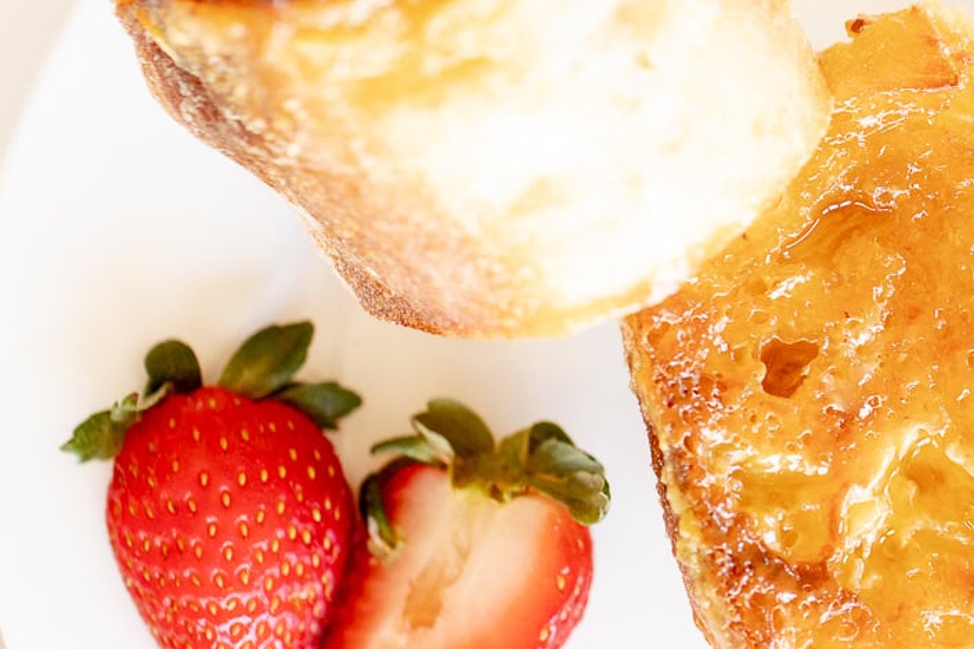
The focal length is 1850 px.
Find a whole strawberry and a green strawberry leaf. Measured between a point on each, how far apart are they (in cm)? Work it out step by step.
Whole strawberry: pixel (227, 519), depth ≈ 21.5 cm
Green strawberry leaf: pixel (501, 458), depth ≈ 22.7 cm
Offset in the image plane ≈ 3.1 cm
Depth offset = 22.7 − 21.5 = 1.2 cm
Straight-line distance = √(offset in the image plane² + depth offset²) = √(3.1² + 1.2²) = 3.3 cm
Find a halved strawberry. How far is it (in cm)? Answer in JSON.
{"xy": [457, 580], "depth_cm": 22.1}
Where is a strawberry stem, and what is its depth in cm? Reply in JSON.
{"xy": [240, 377], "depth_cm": 22.4}
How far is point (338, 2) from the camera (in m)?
0.16
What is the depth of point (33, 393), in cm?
21.8
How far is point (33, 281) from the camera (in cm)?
21.8
